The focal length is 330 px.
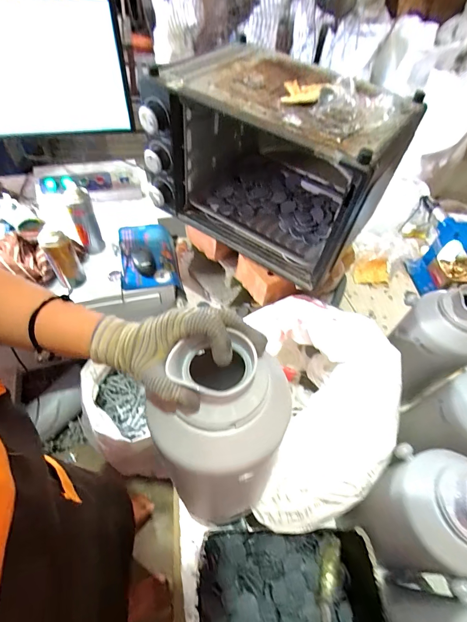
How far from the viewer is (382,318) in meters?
1.032

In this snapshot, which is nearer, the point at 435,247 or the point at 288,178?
the point at 288,178

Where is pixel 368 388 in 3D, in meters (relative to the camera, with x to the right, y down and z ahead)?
(0.245, 0.141, 0.592)

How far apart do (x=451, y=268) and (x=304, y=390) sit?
0.803 m

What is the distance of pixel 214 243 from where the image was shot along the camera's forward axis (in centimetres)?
79.6

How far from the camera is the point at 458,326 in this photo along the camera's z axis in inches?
24.90

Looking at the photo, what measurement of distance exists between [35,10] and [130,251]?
0.550m

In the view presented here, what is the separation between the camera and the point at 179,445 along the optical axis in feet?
1.009

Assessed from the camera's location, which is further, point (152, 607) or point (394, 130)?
point (152, 607)

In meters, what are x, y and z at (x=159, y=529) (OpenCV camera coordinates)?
(-0.271, 0.799, 1.194)

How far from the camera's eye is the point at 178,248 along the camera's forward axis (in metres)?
1.161

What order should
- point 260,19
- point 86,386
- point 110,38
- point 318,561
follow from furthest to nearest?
1. point 260,19
2. point 86,386
3. point 110,38
4. point 318,561

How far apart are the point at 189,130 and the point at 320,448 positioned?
649mm

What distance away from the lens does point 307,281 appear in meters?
0.688

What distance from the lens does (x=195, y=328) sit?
29.9cm

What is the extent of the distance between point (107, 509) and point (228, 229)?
23.72 inches

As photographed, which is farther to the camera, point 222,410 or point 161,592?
point 161,592

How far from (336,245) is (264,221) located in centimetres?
23.3

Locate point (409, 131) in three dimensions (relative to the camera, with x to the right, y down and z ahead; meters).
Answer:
(0.325, -0.332, 0.603)

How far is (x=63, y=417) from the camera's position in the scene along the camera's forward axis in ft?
4.597

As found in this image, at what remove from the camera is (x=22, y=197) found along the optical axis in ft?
3.752

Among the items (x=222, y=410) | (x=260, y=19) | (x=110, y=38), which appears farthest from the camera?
(x=260, y=19)

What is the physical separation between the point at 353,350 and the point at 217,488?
13.65 inches
